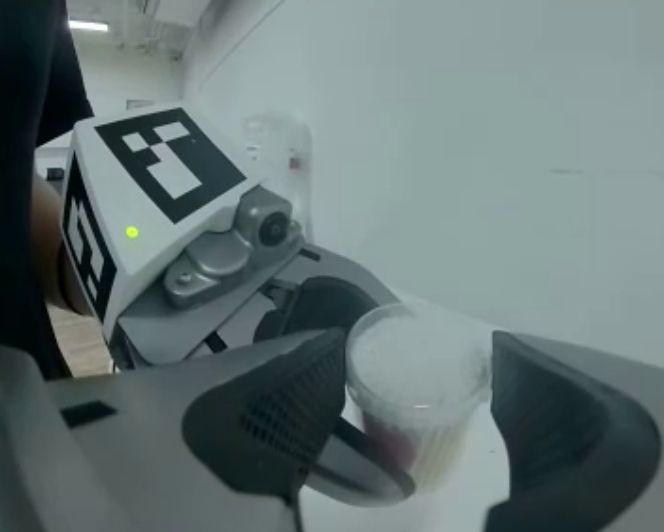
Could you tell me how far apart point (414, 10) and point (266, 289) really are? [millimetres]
1020 millimetres
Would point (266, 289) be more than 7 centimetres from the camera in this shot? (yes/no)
yes
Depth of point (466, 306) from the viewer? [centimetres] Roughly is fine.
81 centimetres
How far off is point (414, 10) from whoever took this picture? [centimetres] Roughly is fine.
67 centimetres
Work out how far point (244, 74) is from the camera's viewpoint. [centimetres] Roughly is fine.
187 centimetres
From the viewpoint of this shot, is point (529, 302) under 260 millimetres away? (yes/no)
no
